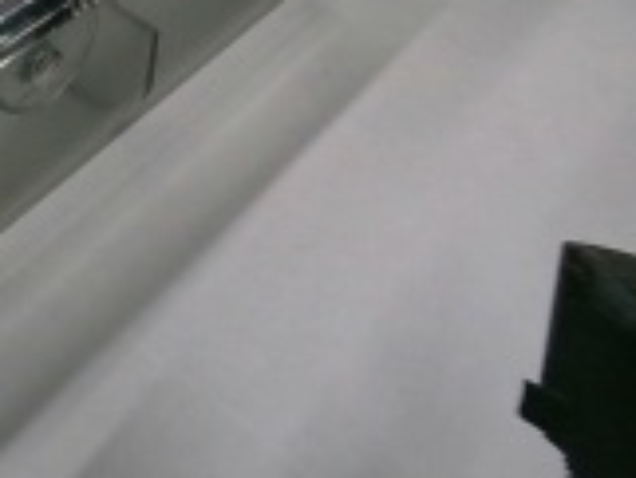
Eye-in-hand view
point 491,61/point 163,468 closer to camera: Point 163,468.
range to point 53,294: 13.6cm.
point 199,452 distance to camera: 12.6cm.
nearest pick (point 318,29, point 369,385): Point 369,385.
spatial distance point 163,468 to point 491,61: 11.9cm.
